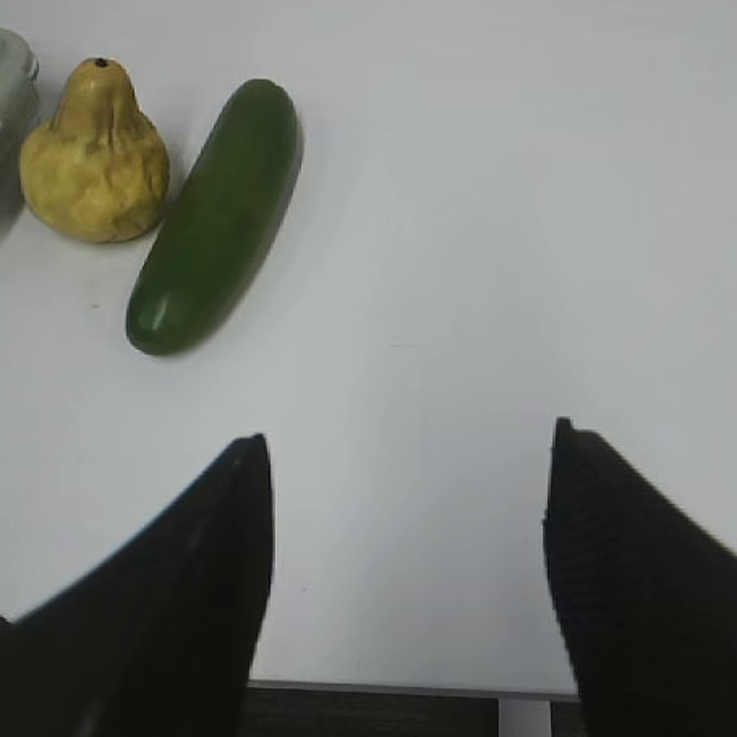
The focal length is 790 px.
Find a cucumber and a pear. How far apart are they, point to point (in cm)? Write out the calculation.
Cucumber: at (214, 216), depth ≈ 38.4 cm
Pear: at (93, 154), depth ≈ 37.5 cm
Difference across the image ≈ 6.1 cm
Depth difference = 38.4 - 37.5 = 0.9 cm
Total distance = sqrt(difference across the image^2 + depth difference^2) = sqrt(6.1^2 + 0.9^2) = 6.2 cm
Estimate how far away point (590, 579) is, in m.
0.099
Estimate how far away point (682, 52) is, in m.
0.528
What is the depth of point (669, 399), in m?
0.381
